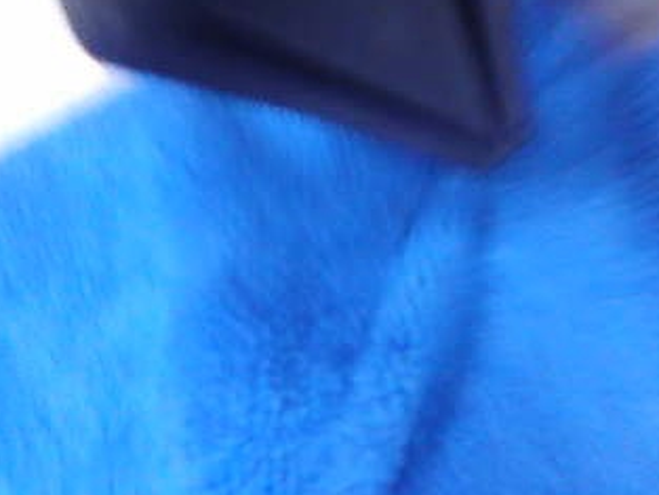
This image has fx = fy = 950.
- Find the distance between point column 411, row 83 and the camera.
A: 25 cm B: 13 cm C: 7 cm D: 49 cm
- B
- I want to know how far point column 283, row 91 is from the camera.
A: 6 cm B: 11 cm C: 3 cm
- B
- I need to know: is point column 7, row 85 over 43 cm from the camera?
A: Yes B: No
- B
- Of point column 249, row 20 and point column 460, row 131, which one is farther from the camera?
A: point column 460, row 131 B: point column 249, row 20
- A
- Identify whichever of point column 196, row 47 and point column 523, row 140 lies farther from the camera.
A: point column 523, row 140 B: point column 196, row 47
- A
